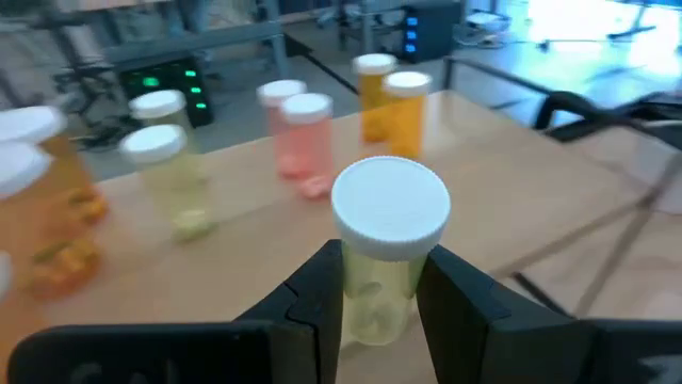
1. Say which is more distant from the camera: the pale yellowish bottle at pixel (386, 256) or the surface at (613, 51).
surface at (613, 51)
2. Is the surface at (613, 27) at a shallower depth than the surface at (493, 211)? Write 1 for yes and 0 for no.
0
3. The surface at (155, 67) — depth (cm)? Number only.
220
4. How far into the scene is the surface at (134, 134), counting from the camera (cm)? Number only.
17
5. How far off is the surface at (606, 224) from whoever took this picture (cm)? Number only.
20
